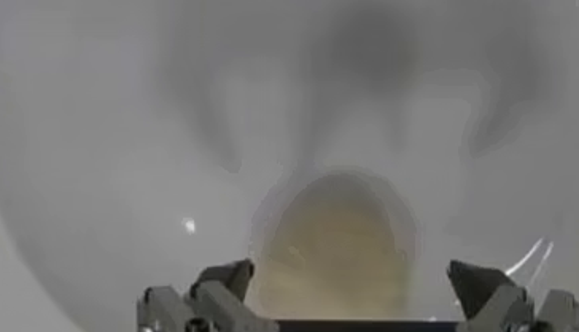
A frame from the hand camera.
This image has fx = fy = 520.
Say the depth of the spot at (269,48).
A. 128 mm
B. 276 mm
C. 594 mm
B.
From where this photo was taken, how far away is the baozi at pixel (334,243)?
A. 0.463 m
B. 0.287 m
B.
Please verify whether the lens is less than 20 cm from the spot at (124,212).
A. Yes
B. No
B.
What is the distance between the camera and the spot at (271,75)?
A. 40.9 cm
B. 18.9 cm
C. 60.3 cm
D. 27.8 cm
D.
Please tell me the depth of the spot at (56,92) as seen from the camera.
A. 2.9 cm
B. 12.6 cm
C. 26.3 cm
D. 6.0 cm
C.
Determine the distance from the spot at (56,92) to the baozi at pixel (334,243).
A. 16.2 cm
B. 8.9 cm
A.
